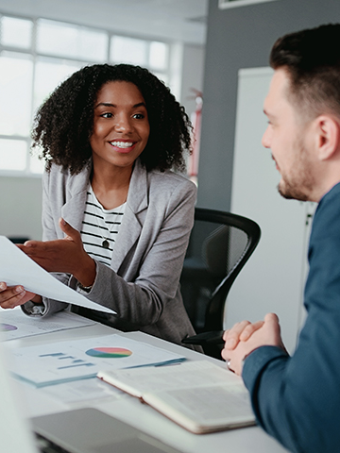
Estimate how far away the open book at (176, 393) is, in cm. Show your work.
Endpoints: (97, 375), (255, 423)
Actual span ≈ 27.5 cm
Apparent span = √((255 − 97)² + (423 − 375)²) = 165 px
Focal length ≈ 640 px
Distance from the camera = focal length × actual span ÷ apparent span = 640 × 27.5 ÷ 165 = 106.7 cm
